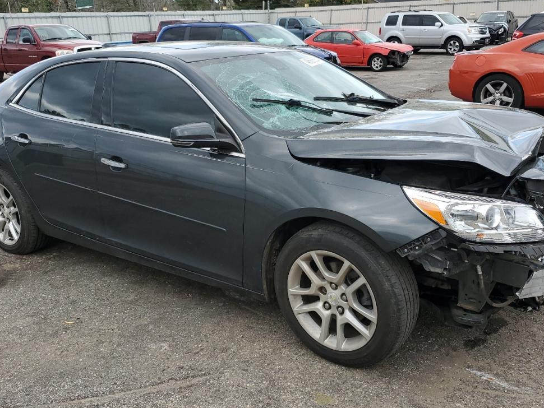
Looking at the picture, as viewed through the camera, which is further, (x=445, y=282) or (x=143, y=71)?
(x=143, y=71)

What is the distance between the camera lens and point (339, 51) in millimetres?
19613

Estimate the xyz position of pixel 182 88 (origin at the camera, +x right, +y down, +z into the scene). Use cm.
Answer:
(-54, -69, 338)

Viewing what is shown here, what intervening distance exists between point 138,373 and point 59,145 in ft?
5.77

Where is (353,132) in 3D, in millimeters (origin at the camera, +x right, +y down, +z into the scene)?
(435, -384, 3005)

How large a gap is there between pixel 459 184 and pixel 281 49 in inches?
76.5

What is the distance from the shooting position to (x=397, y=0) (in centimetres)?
6236

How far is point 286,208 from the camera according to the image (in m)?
2.87

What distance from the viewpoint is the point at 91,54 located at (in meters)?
3.92

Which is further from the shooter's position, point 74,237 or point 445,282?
point 74,237

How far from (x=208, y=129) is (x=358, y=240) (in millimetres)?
1022

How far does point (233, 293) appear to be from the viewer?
3775 mm

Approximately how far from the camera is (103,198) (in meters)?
3.70

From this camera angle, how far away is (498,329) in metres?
3.21

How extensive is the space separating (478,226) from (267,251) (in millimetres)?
1089

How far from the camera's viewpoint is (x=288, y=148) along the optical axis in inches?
117

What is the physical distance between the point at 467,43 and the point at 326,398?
2300 centimetres

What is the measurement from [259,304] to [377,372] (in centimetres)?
102

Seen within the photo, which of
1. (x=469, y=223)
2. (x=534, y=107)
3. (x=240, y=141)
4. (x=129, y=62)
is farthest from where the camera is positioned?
(x=534, y=107)

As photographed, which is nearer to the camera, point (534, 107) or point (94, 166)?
point (94, 166)

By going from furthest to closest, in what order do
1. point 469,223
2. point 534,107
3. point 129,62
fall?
point 534,107
point 129,62
point 469,223

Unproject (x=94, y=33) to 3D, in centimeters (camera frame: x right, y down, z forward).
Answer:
(-987, -947, 3125)

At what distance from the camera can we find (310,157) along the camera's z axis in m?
2.86
